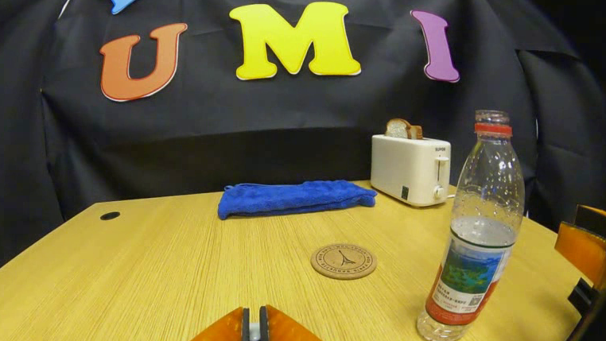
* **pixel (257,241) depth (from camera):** 37 centimeters
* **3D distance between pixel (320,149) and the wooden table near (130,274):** 54 centimeters
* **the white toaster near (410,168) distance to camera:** 50 centimeters
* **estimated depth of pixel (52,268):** 22 centimeters
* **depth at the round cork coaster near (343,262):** 30 centimeters
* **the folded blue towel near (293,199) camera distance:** 50 centimeters
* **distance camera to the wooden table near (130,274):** 25 centimeters
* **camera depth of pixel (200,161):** 63 centimeters
